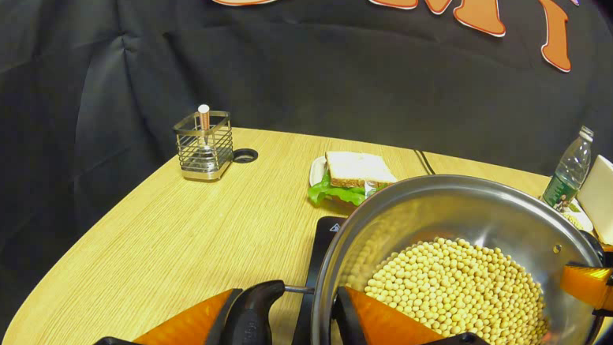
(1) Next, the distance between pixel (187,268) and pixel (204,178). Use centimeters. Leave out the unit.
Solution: 19.5
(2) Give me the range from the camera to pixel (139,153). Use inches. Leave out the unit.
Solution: 23.7
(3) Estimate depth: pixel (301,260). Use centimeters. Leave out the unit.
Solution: 28.7
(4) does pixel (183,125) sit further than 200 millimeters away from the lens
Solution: yes
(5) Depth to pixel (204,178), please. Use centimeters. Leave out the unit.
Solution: 40.5
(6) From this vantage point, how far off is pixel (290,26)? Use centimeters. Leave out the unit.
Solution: 51.2
